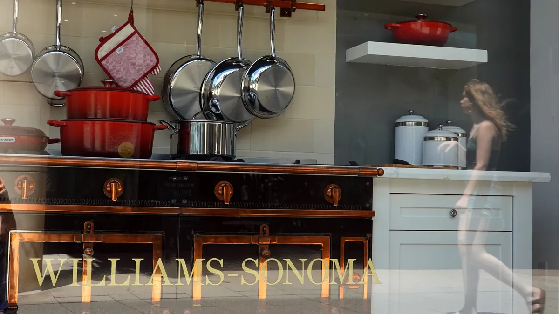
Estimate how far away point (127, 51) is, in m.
1.76
